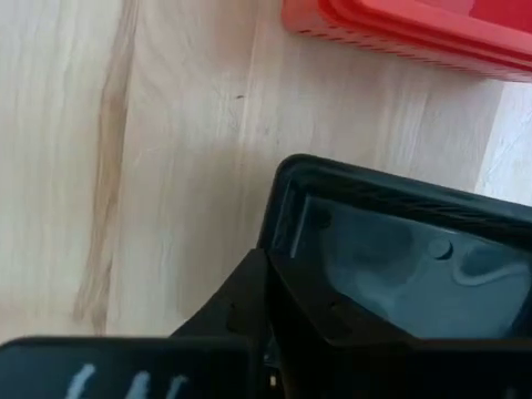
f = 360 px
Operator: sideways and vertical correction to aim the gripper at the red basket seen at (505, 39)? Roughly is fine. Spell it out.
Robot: Right: sixty-three millimetres, up: sixty-three millimetres
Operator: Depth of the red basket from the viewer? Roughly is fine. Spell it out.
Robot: Ninety-four millimetres
